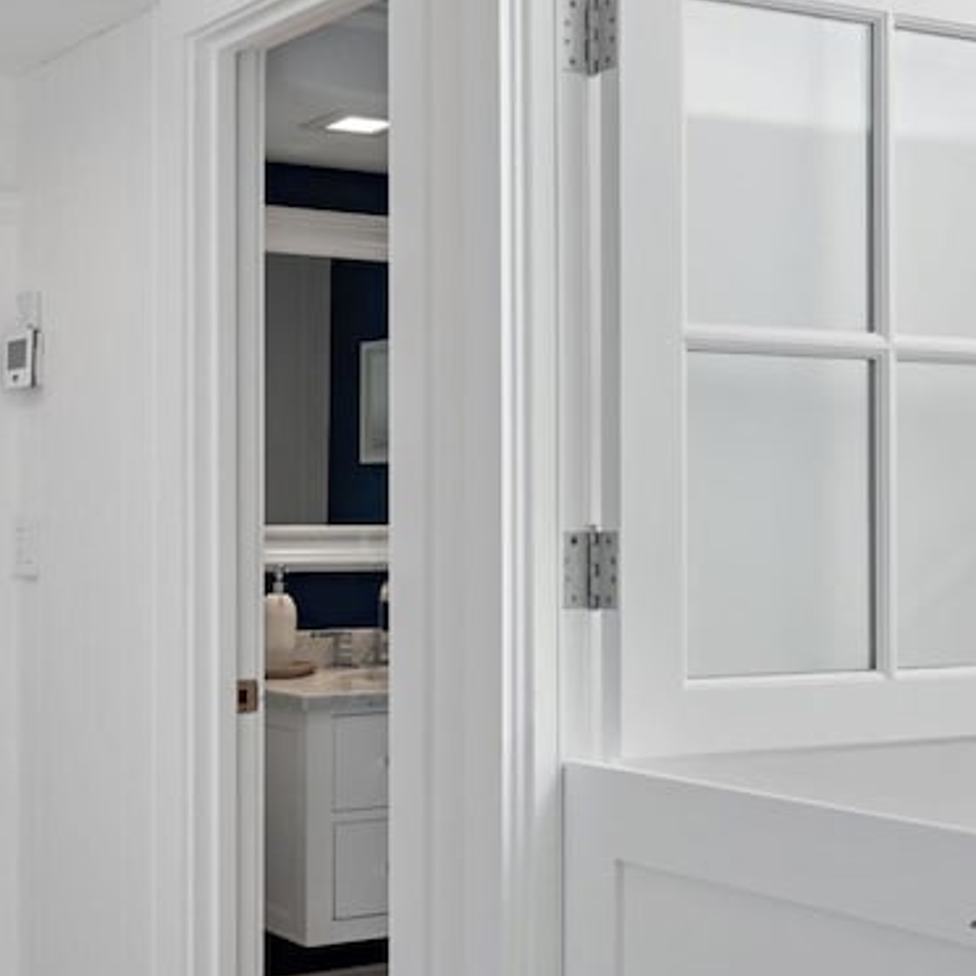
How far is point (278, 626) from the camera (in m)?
4.543
